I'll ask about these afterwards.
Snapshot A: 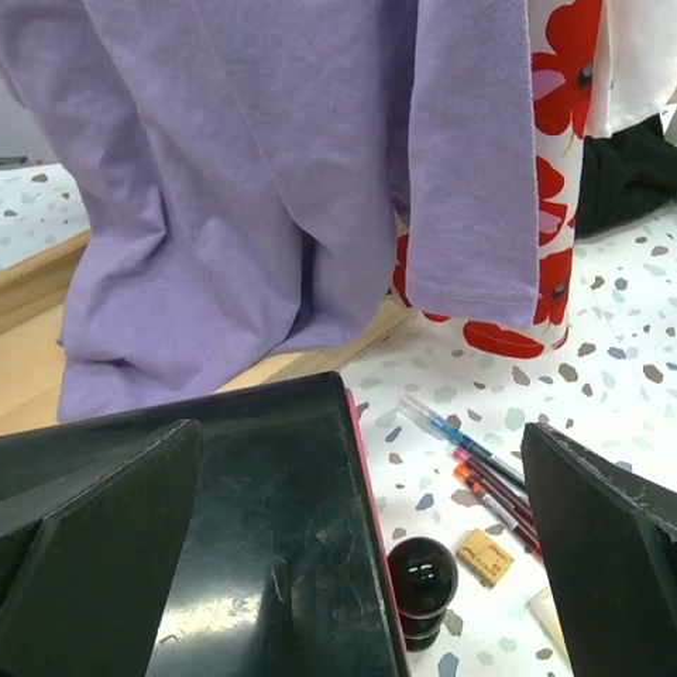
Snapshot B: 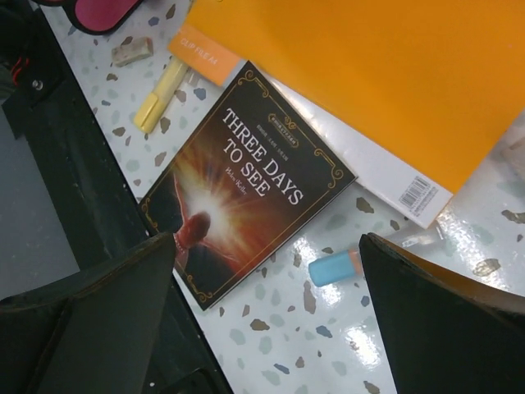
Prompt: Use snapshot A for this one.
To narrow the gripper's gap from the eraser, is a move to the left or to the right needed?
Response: right

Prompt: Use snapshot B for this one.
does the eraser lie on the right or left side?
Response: left

